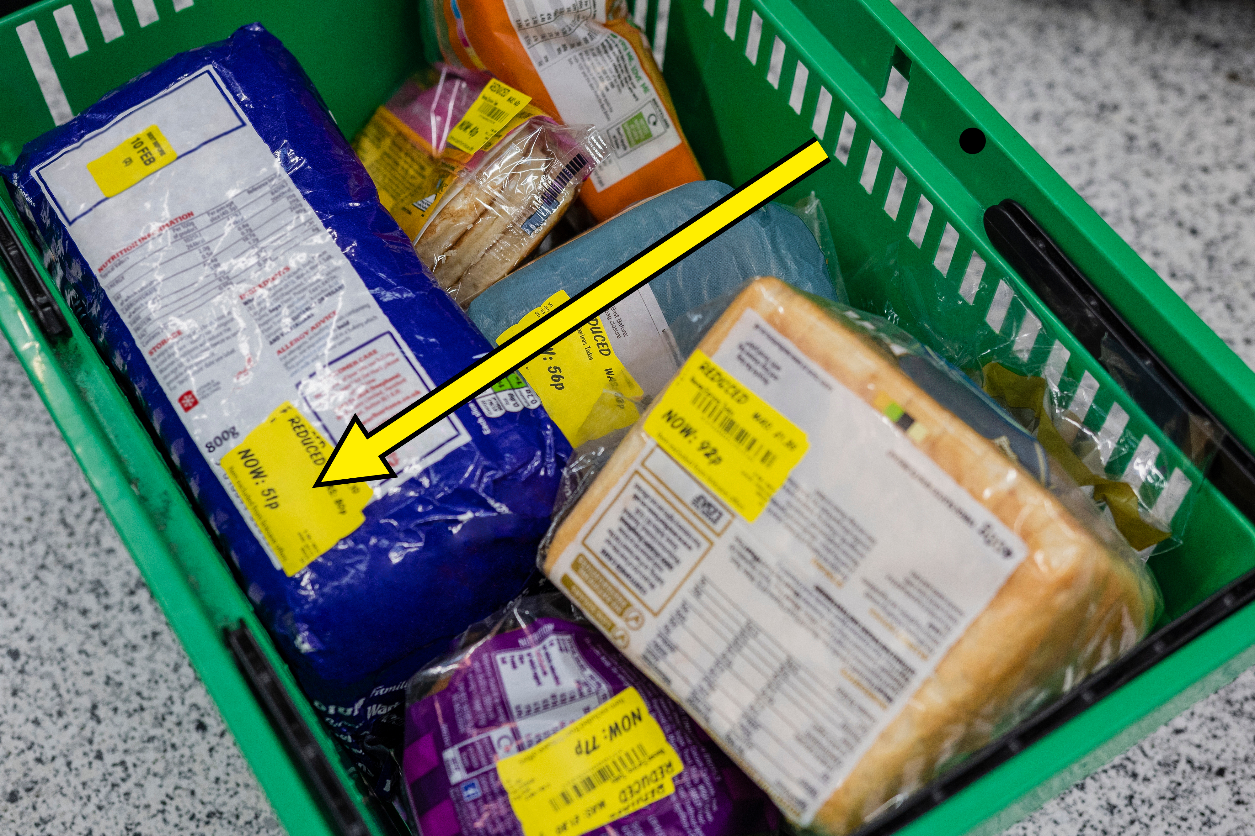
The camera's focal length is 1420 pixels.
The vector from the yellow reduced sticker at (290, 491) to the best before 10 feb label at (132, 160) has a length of 161 mm.
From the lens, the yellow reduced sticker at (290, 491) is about 558 mm away.
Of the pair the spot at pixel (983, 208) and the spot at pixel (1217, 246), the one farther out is the spot at pixel (1217, 246).
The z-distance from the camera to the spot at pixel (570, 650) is 557 mm.
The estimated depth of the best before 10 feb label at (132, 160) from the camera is 597 mm.
